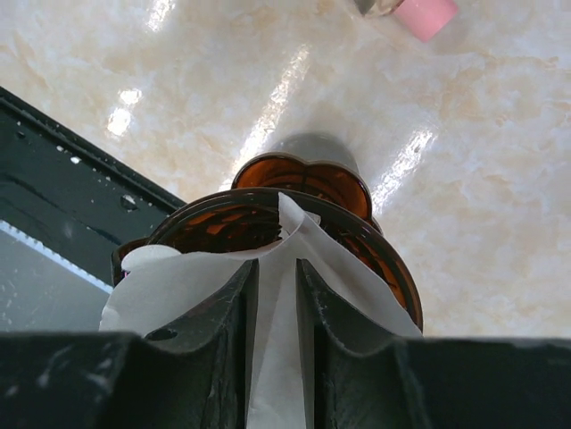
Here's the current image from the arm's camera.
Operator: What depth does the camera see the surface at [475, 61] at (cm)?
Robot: approx. 26.5 centimeters
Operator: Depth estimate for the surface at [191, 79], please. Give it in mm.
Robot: approx. 301 millimeters
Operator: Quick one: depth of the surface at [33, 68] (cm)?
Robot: approx. 31.7 centimeters
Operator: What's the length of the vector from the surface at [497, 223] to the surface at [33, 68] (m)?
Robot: approx. 0.443 meters
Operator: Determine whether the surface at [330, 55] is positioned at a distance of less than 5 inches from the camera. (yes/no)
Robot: no
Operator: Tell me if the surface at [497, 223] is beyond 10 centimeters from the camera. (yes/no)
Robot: yes
